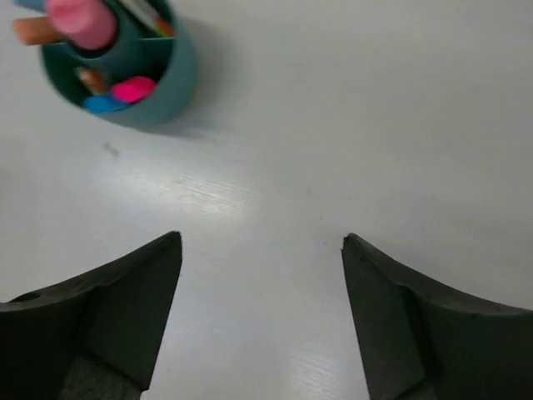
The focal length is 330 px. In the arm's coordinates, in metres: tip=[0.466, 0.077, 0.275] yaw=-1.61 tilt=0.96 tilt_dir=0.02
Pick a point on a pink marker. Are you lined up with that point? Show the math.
Pink marker: pixel (86, 21)
Spot straight below the gripper: (287, 230)
Offset right in the image ≈ -0.162 m
Offset up in the image ≈ 0.175 m
Image right, in the arm's axes = (cos(yaw), sin(yaw)) = (cos(-1.61), sin(-1.61)) = (-0.039, -0.999)
Image up, in the arm's axes = (-sin(yaw), cos(yaw)) = (0.999, -0.039)
Move = offset right * image right + offset up * image up = -0.162 * (-0.039, -0.999) + 0.175 * (0.999, -0.039) = (0.181, 0.155) m
Target = tip + move = (0.466, 0.077) + (0.181, 0.155) = (0.647, 0.232) m
Length of the move = sqrt(0.181^2 + 0.155^2) = 0.238 m
Lined up (within 0.02 m)? 0.238 >= 0.02, so no
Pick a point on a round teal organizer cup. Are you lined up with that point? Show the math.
Round teal organizer cup: pixel (175, 64)
Spot straight below the gripper: (287, 230)
Offset right in the image ≈ -0.108 m
Offset up in the image ≈ 0.165 m
Image right, in the arm's axes = (cos(yaw), sin(yaw)) = (cos(-1.61), sin(-1.61)) = (-0.039, -0.999)
Image up, in the arm's axes = (-sin(yaw), cos(yaw)) = (0.999, -0.039)
Move = offset right * image right + offset up * image up = -0.108 * (-0.039, -0.999) + 0.165 * (0.999, -0.039) = (0.169, 0.101) m
Target = tip + move = (0.466, 0.077) + (0.169, 0.101) = (0.635, 0.178) m
Length of the move = sqrt(0.169^2 + 0.101^2) = 0.197 m
Lined up (within 0.02 m)? 0.197 >= 0.02, so no
